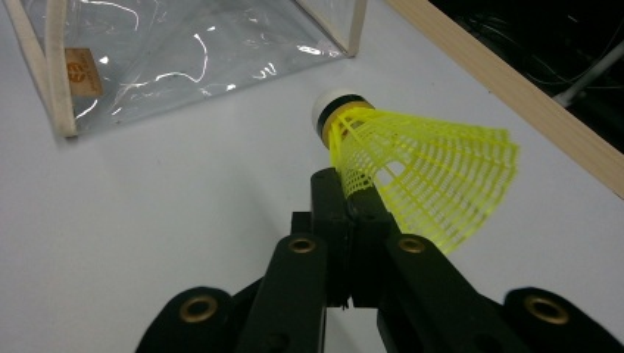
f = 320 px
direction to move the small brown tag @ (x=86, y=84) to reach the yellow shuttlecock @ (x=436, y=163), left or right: right
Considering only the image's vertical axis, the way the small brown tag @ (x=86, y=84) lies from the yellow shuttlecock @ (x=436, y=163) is up.
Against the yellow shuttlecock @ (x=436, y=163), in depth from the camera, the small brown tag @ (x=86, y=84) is farther.
